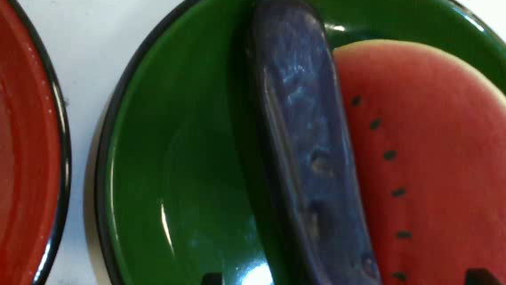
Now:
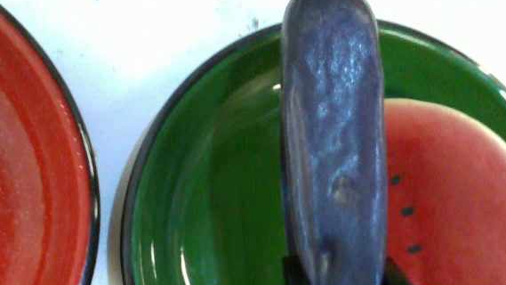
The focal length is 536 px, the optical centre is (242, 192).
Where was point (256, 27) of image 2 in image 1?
out of view
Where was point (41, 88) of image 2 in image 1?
[7, 31]
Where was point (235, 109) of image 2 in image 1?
[211, 55]
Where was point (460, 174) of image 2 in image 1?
[442, 113]
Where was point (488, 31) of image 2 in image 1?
out of view
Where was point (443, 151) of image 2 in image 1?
[425, 91]
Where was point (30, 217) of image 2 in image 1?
[2, 167]
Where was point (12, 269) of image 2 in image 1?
out of view
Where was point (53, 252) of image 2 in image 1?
[25, 200]
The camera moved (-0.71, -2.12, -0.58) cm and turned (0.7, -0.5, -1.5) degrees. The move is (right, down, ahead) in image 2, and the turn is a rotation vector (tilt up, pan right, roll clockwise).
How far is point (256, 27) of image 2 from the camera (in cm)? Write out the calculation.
Same point in image 1: out of view, so can't triangulate
Estimated depth ≈ 29.2 cm
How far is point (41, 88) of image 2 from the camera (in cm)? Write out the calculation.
Same point in image 1: (7, 31)
Lens distortion: small
Without the rotation = (7, 31) rotated by (-0.7, 0.5, 1.5) degrees = (18, 33)
Shift in y = 33 - 88 = -55 px
Pixels from centre = 33 - 192 = -159 px
Depth = (focal length · move down - pixels from centre · move ahead) / shift = (536 · (-2.12) - (-159) · (-0.58)) / (-55) = (-1136.32 - 92.22) / (-55) = -1228.54 / (-55) = 22.3 cm
